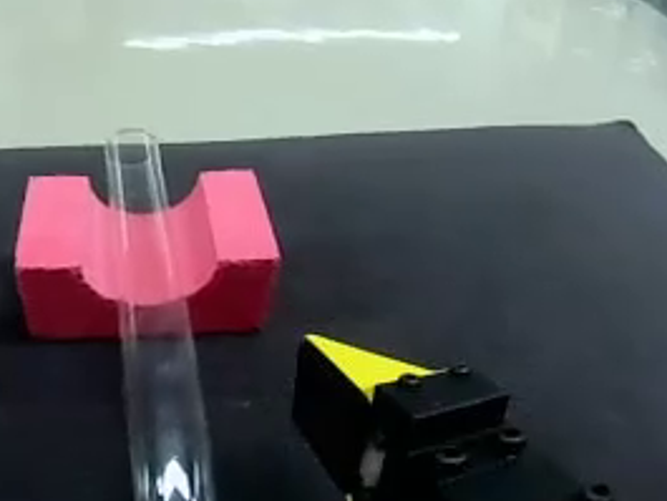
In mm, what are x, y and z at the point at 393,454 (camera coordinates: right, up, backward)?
(12, -32, -81)

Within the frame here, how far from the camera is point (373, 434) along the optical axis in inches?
3.41

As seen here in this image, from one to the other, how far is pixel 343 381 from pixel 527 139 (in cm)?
28.2

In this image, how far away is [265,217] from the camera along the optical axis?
0.169 metres

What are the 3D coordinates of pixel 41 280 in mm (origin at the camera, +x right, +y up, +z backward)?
(-83, -11, -138)

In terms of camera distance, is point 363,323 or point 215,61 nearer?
point 363,323

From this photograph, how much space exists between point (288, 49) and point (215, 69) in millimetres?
418

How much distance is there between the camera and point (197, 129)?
1698 mm

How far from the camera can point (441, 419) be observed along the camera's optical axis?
0.260ft

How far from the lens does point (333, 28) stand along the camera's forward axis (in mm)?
2494

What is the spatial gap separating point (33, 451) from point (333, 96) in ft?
6.598

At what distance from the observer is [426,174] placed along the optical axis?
0.276 m

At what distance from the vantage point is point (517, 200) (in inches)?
11.00

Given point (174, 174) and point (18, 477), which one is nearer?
point (18, 477)

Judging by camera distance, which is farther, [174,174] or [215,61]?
[215,61]

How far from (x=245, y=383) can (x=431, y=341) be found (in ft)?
0.238

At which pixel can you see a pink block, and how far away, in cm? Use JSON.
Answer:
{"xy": [79, 258], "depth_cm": 14.1}

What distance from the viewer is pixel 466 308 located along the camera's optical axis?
0.215m
